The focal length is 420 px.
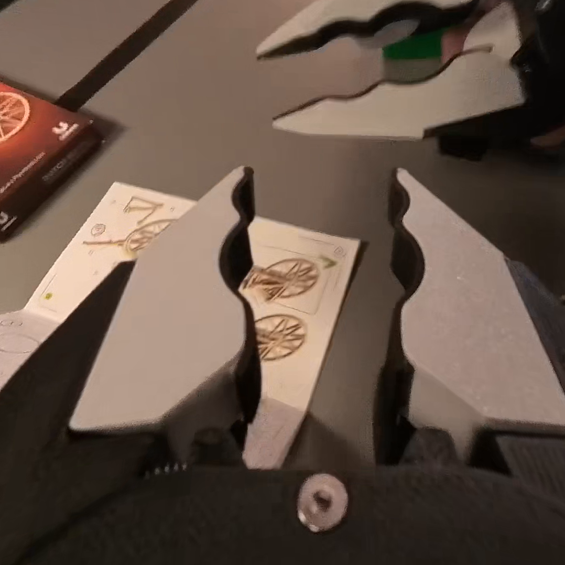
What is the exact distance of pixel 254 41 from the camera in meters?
0.312

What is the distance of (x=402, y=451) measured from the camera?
18.5 cm

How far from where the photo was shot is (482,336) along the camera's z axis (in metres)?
0.075

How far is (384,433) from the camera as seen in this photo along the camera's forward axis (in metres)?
0.189

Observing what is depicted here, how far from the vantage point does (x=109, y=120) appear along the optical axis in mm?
302

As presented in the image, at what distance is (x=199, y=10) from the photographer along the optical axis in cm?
34.1

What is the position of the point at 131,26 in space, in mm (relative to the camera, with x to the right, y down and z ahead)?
(-128, -222, 346)

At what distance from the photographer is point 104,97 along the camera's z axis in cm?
31.4

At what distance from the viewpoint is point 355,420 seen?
0.194 meters

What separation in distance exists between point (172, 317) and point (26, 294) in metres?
0.207

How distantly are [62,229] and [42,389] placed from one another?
0.220 m

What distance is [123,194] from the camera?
0.887 feet

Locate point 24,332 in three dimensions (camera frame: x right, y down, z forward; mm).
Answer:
(-121, 20, 224)

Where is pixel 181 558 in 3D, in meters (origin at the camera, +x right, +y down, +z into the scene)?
(-0.010, 0.029, 0.053)
